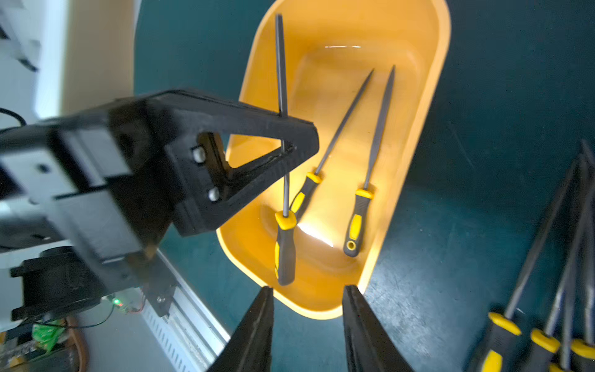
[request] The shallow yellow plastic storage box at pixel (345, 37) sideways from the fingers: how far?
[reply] 5.0 centimeters right.
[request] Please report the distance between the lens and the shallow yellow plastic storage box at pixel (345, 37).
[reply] 22.7 centimeters.
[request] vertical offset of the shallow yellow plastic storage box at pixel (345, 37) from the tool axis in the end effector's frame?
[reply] 11.9 centimeters up.
